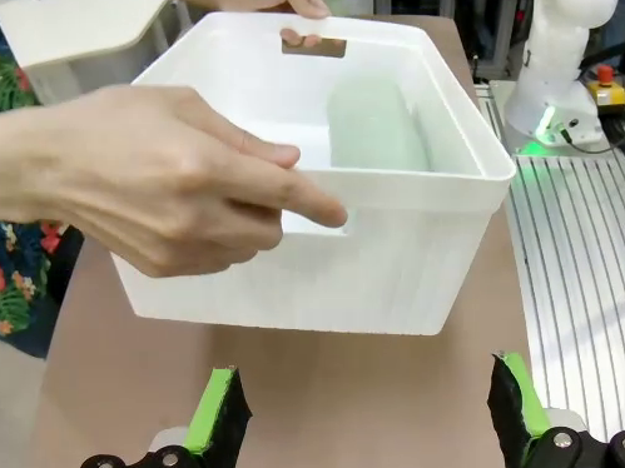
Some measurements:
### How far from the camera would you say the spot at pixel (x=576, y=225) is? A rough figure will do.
around 0.72 meters

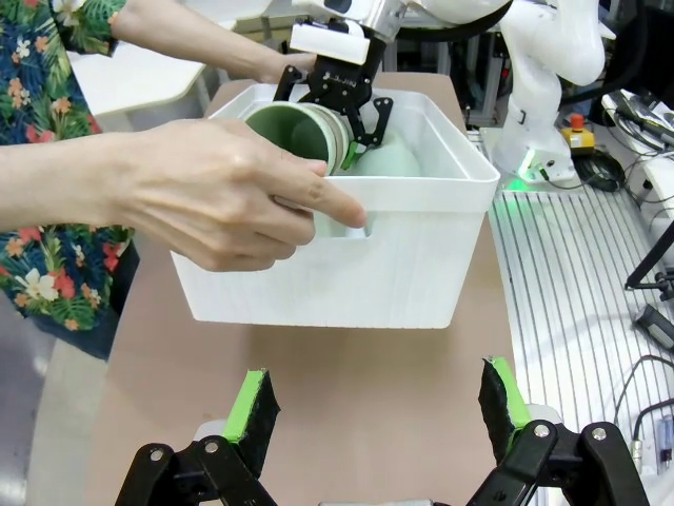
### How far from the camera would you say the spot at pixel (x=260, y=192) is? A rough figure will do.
around 0.20 meters

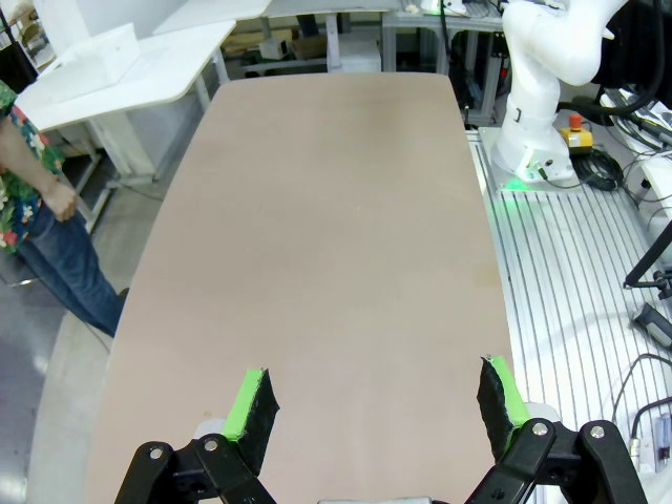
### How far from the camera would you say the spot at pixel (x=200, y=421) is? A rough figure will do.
around 0.46 meters

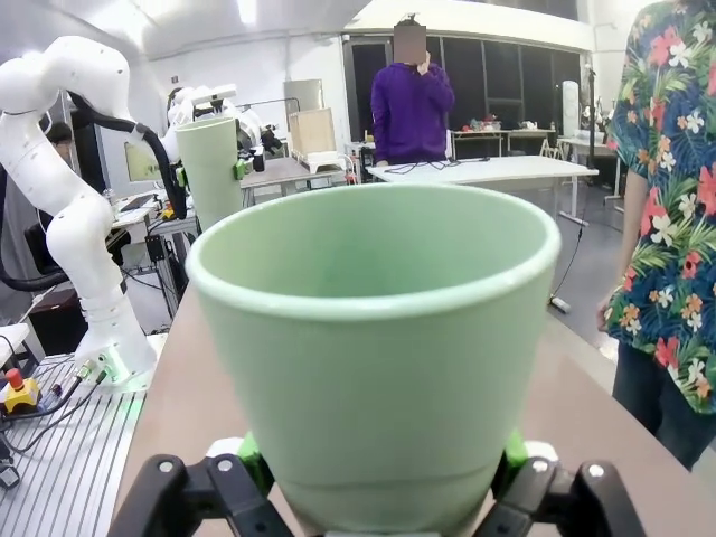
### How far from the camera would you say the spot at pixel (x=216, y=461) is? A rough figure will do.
around 0.09 meters

